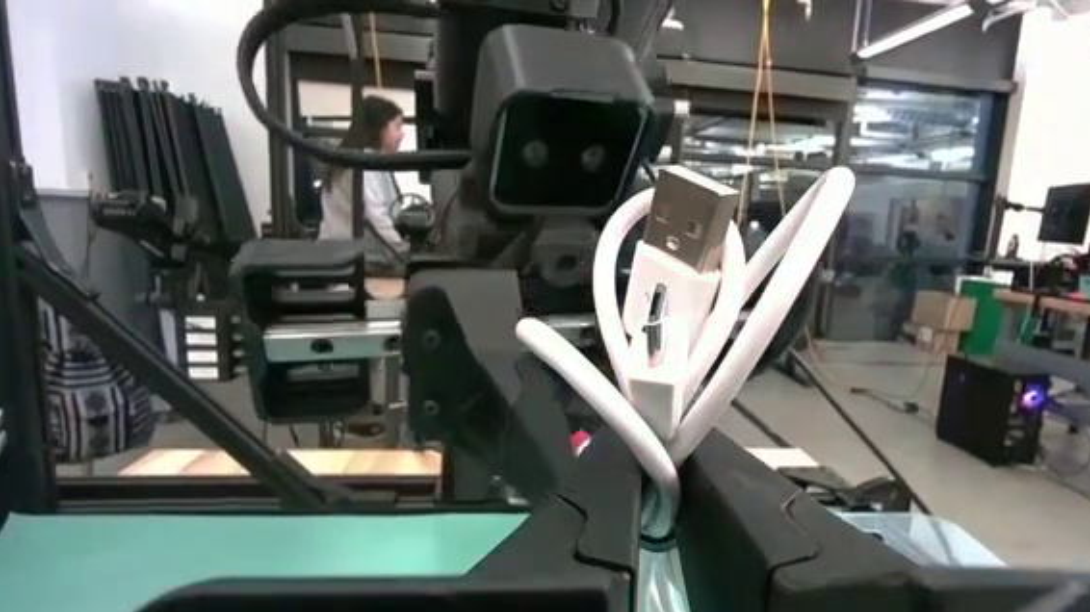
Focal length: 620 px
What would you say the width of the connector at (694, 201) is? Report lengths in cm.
~1.3 cm
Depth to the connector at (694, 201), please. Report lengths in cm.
~10.0 cm
